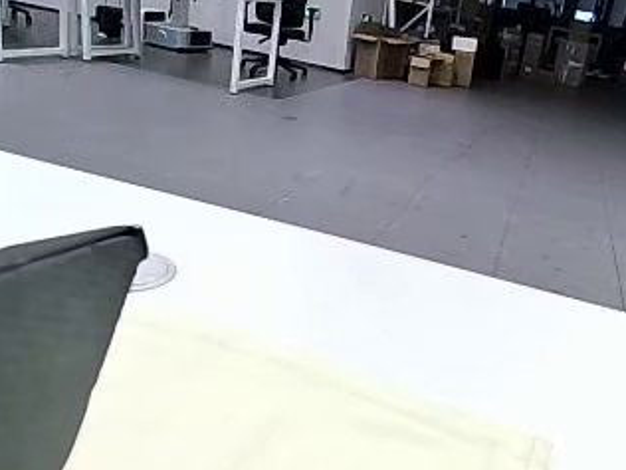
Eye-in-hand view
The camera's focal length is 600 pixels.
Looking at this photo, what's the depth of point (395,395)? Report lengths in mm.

~350 mm.

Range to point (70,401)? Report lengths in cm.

~9.0 cm.

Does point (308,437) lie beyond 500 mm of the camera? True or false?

False.

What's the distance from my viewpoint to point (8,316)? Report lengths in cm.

~7.5 cm.

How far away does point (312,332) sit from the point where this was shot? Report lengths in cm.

~40.4 cm.

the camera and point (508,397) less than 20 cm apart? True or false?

False.

